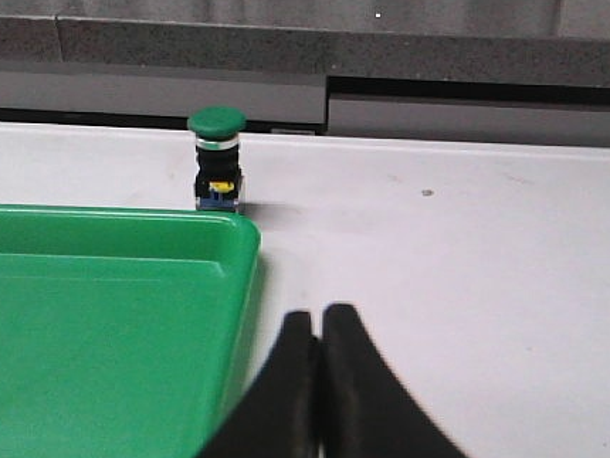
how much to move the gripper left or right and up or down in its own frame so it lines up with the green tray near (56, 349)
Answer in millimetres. Shift 141 mm to the left and 148 mm down.
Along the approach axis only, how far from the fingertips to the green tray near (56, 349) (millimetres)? 216 mm ahead.
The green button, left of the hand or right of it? Left!
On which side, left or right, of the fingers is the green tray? Left, no doubt.
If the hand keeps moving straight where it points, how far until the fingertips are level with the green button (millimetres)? The green button: 331 mm.
